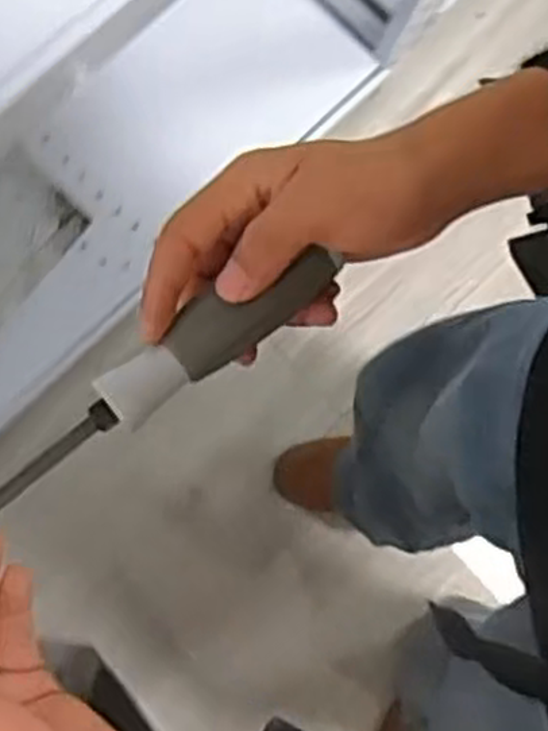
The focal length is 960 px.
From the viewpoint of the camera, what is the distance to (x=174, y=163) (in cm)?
124.8

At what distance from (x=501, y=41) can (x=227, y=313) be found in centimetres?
115.6

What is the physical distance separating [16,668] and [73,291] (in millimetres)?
849

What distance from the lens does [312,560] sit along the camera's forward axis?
1337 mm

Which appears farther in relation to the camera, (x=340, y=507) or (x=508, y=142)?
(x=340, y=507)

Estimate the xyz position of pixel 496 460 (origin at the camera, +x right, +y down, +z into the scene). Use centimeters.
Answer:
(13.8, 5.7, 64.0)

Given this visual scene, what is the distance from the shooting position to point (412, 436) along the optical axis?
942 millimetres

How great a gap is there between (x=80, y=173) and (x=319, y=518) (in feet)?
1.787

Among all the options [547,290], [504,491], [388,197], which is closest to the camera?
[388,197]

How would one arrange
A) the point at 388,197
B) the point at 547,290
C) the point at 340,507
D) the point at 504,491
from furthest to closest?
1. the point at 340,507
2. the point at 504,491
3. the point at 547,290
4. the point at 388,197

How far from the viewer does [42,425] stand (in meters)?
1.271

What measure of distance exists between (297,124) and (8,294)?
0.456 m

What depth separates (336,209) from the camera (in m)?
0.361

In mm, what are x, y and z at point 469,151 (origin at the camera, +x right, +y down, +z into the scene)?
(78, -86, 387)

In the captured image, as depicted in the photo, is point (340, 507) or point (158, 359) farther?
point (340, 507)

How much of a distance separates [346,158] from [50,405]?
0.977 meters

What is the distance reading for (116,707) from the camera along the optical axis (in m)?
1.209

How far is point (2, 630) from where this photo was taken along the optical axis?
38.6 centimetres

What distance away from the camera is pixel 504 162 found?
0.392 meters

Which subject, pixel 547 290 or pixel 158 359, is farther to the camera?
pixel 547 290

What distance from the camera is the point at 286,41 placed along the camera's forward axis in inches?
47.87

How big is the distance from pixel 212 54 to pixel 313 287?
2.924ft

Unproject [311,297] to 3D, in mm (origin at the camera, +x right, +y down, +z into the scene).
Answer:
(14, -28, 389)
